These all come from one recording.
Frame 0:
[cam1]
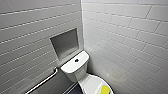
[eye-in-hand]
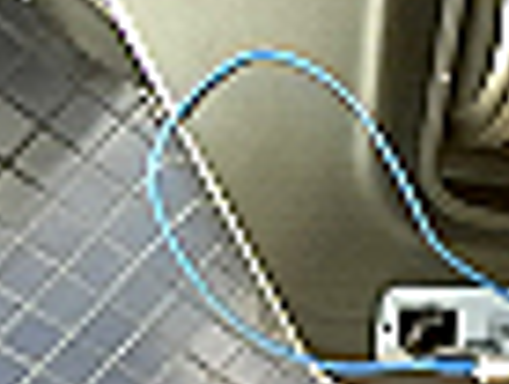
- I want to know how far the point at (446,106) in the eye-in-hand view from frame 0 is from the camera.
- roughly 366 mm
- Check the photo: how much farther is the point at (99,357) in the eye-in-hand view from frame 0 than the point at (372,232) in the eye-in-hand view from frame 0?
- roughly 365 mm
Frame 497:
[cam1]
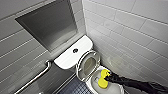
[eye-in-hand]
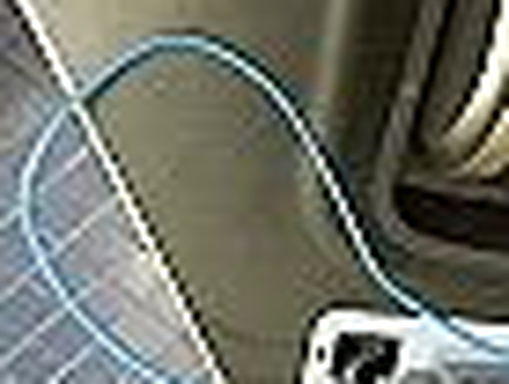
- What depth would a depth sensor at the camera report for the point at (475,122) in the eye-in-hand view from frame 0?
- roughly 343 mm
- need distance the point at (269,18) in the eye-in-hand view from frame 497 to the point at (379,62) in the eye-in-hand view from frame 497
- roughly 59 mm
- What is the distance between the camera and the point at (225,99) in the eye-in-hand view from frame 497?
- roughly 345 mm
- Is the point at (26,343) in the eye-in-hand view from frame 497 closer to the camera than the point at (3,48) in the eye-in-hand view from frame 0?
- no
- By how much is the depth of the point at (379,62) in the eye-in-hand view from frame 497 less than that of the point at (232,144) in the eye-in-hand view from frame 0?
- 52 mm
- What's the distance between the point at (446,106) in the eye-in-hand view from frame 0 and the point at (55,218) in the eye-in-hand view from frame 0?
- roughly 479 mm
